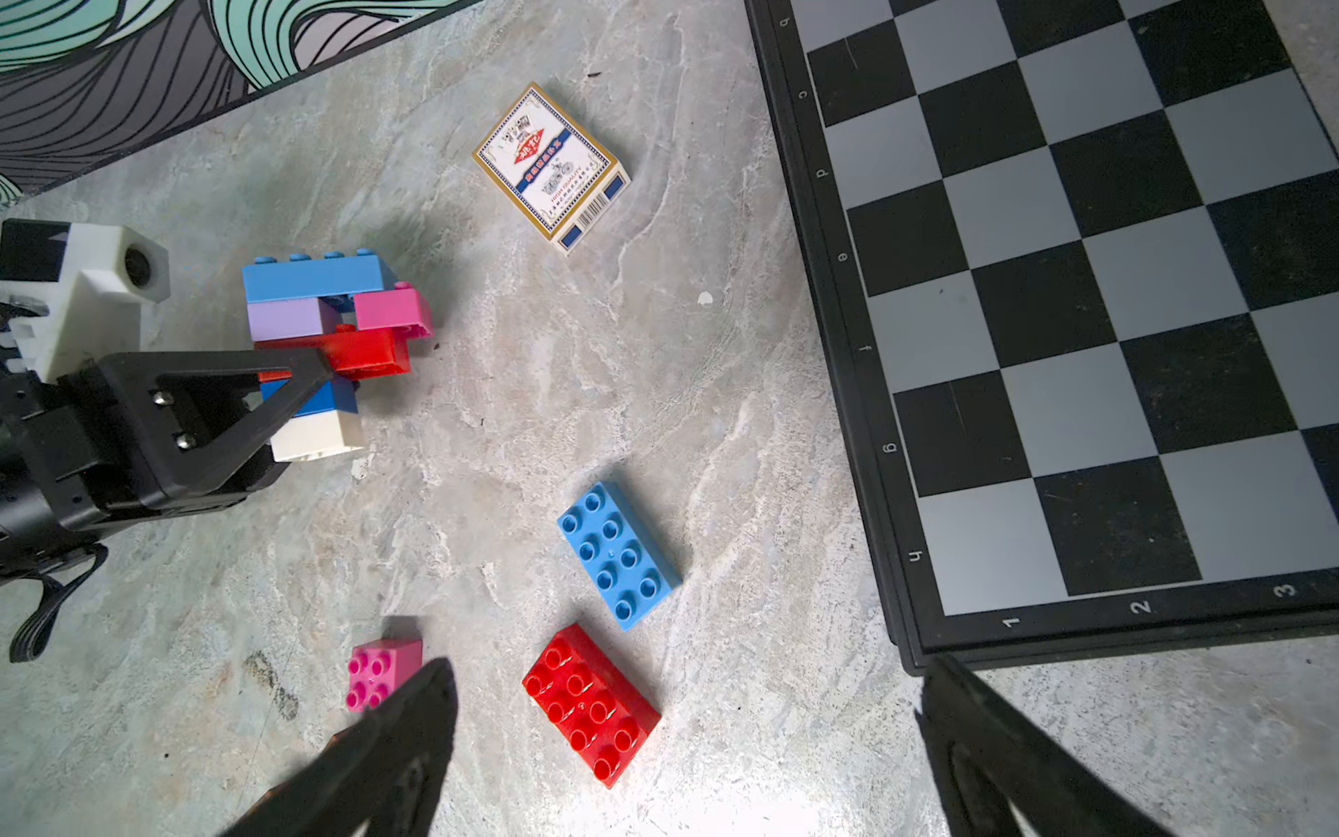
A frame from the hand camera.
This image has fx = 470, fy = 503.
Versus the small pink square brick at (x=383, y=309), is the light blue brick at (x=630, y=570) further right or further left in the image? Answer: Right
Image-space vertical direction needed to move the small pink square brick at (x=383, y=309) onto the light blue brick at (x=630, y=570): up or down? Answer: Down
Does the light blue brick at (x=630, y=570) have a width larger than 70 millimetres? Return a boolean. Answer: False
